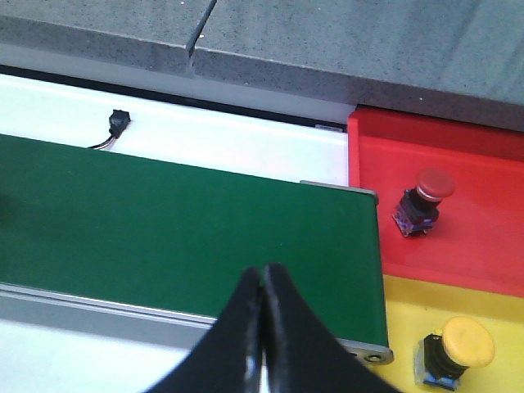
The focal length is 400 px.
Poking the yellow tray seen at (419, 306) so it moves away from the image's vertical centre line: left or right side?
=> left
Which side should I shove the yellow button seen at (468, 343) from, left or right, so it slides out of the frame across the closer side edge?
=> left
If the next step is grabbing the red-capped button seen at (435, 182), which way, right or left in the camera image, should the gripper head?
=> right
